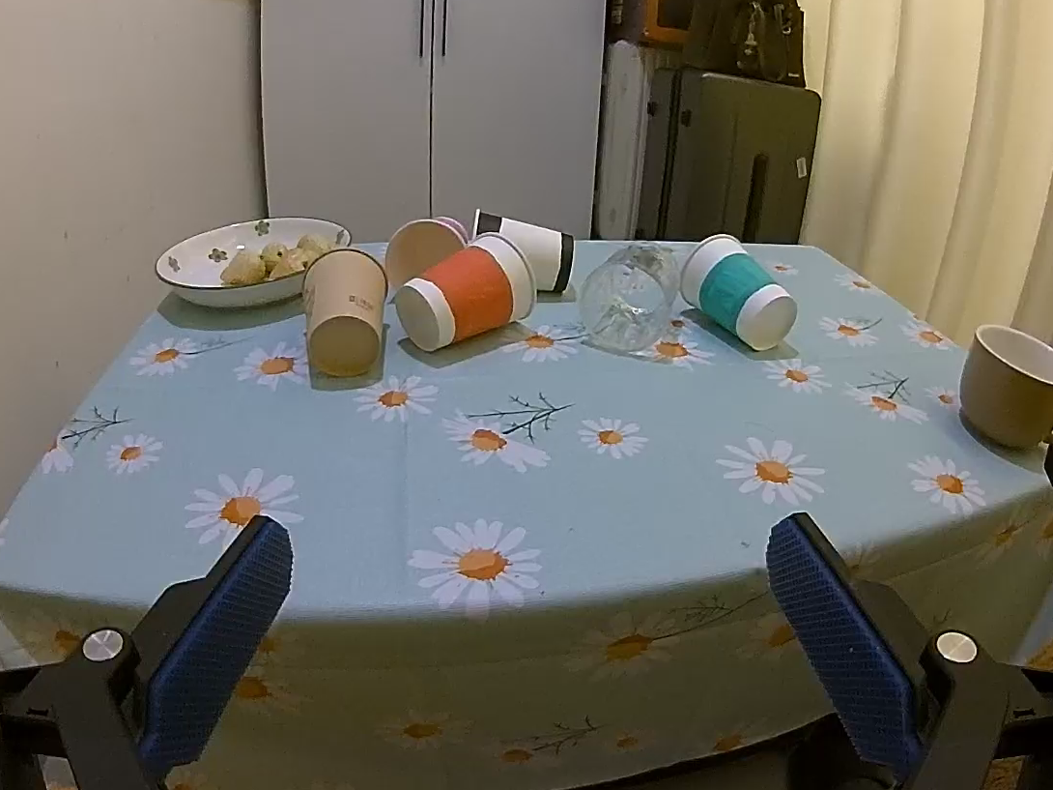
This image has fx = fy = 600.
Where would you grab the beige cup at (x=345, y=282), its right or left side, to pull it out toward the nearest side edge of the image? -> Left.
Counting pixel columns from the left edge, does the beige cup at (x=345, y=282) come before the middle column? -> Yes.
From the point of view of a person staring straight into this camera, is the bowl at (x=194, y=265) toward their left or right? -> Right.
